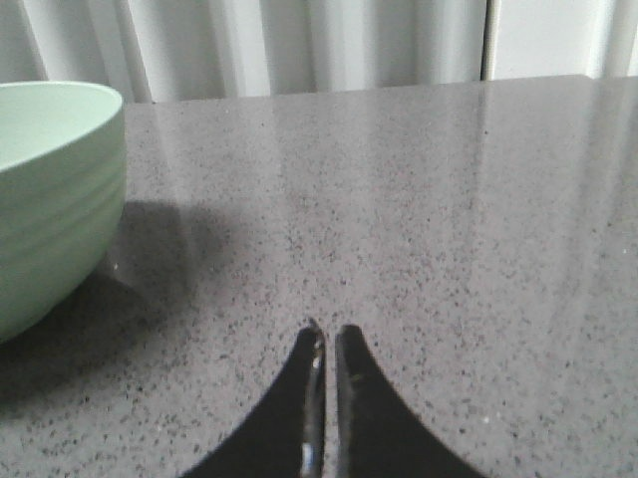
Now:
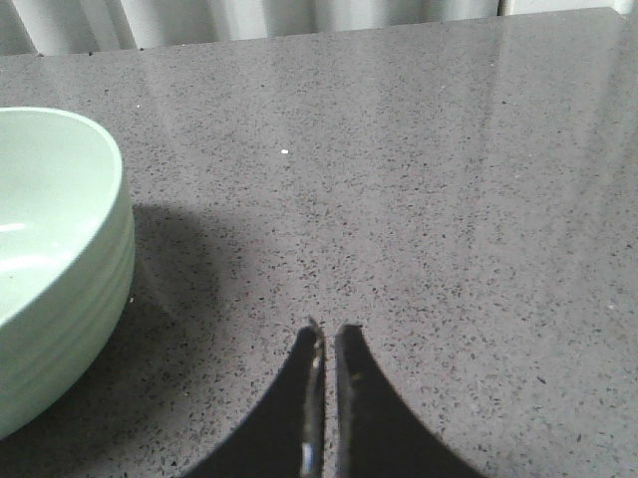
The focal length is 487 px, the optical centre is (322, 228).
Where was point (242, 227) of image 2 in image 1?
[233, 215]
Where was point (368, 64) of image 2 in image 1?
[361, 110]
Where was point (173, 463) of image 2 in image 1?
[139, 388]
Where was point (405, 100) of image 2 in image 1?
[394, 132]
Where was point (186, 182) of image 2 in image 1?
[182, 186]
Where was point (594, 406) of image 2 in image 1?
[582, 340]
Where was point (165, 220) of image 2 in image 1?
[158, 211]
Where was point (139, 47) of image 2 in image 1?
[152, 100]
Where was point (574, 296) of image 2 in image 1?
[558, 260]
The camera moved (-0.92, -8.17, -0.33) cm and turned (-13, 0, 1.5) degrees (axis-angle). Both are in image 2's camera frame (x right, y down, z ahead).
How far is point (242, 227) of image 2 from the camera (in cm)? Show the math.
In image 1: (233, 215)
Lens distortion: small
With the camera's turn undone = (233, 215) rotated by (13, 0, -1.5) degrees = (228, 104)
Parallax in y = 104 - 227 = -123 px
Pixels from centre = 104 - 228 = -124 px
Depth = (focal length * move down - pixels from centre * move ahead) / parallax = (487 * (-8.17) - (-124) * (-0.33)) / (-123) = (-3978.79 - 40.92) / (-123) = -4019.71 / (-123) = 32.7 cm
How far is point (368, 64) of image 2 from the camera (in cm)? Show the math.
In image 1: (361, 110)
Lens distortion: small
With the camera's turn undone = (361, 110) rotated by (13, 0, -1.5) degrees = (359, -17)
Parallax in y = -17 - 64 = -81 px
Pixels from centre = -17 - 228 = -245 px
Depth = (focal length * move down - pixels from centre * move ahead) / parallax = (487 * (-8.17) - (-245) * (-0.33)) / (-81) = (-3978.79 - 80.85) / (-81) = -4059.64 / (-81) = 50.1 cm
